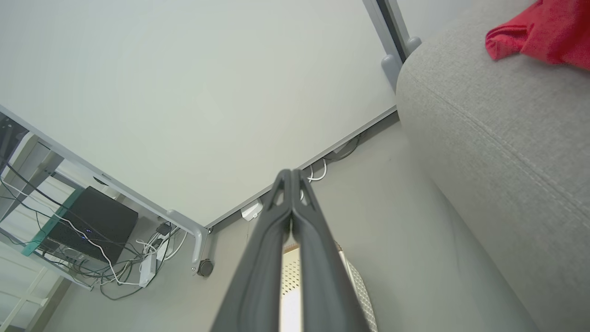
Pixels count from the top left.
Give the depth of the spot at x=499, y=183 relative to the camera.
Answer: 20.4 cm
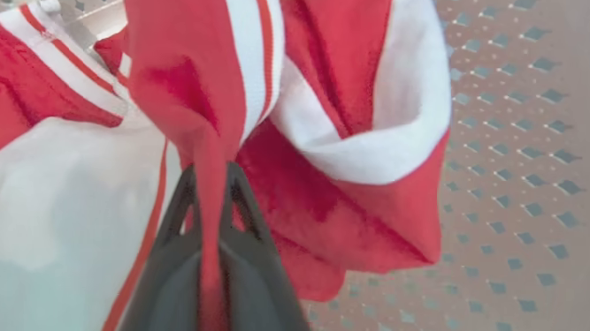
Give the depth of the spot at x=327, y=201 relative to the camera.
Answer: 15.3 cm
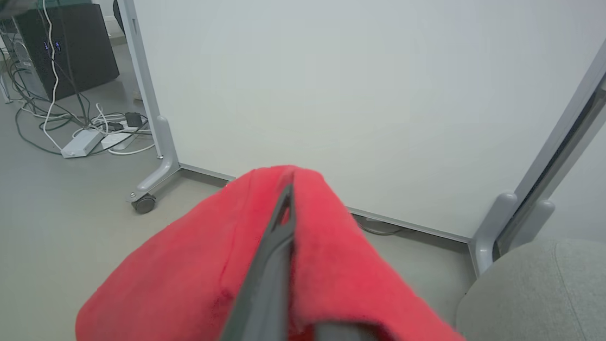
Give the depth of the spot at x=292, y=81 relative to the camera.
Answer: 61.2 cm
